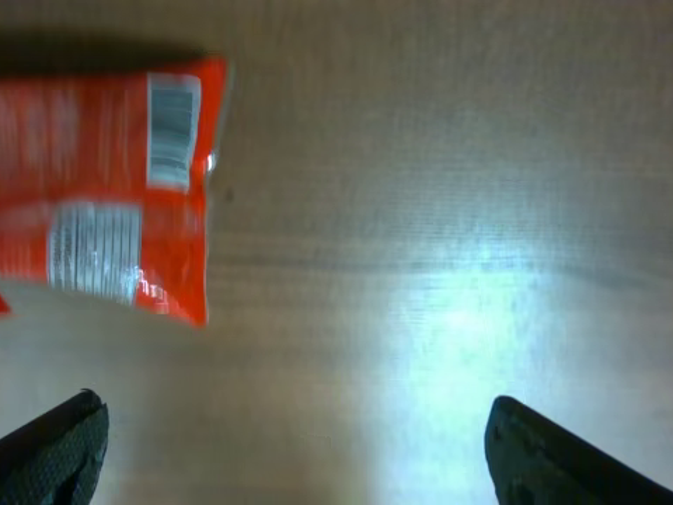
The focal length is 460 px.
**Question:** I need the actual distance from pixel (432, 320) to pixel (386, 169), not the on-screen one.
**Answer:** ~3.9 inches.

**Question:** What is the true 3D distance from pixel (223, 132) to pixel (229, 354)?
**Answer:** ~5.2 inches.

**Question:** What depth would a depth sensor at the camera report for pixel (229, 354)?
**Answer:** ~10.6 inches.

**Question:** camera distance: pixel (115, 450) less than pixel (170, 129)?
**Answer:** No.

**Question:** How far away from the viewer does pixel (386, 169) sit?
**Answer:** ~8.7 inches.

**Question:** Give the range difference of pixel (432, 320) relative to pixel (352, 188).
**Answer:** ~1.8 inches.

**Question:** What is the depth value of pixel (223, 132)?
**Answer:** ~8.1 inches.

